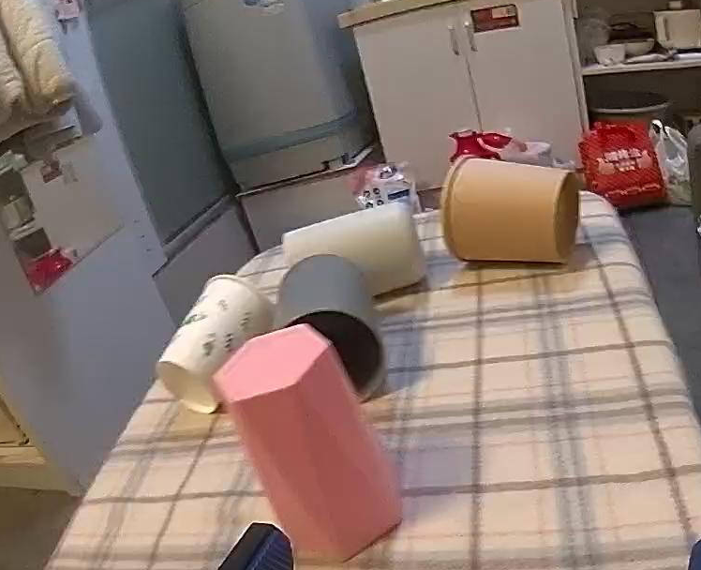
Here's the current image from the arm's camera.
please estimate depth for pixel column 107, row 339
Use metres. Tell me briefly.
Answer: About 1.47 m from the camera.
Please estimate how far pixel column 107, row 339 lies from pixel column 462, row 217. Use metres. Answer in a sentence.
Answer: It's about 1.29 m.
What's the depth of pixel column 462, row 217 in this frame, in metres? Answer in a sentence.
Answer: I'd estimate 0.43 m.
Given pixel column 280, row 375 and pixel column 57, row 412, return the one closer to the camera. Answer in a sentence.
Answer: It looks like pixel column 280, row 375 is nearer.
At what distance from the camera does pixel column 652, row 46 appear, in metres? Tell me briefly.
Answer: Roughly 1.71 m from the viewpoint.
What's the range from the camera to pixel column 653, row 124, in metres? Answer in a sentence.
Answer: I'd estimate 1.60 m.
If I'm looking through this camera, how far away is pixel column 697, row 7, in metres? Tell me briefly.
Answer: About 1.58 m.
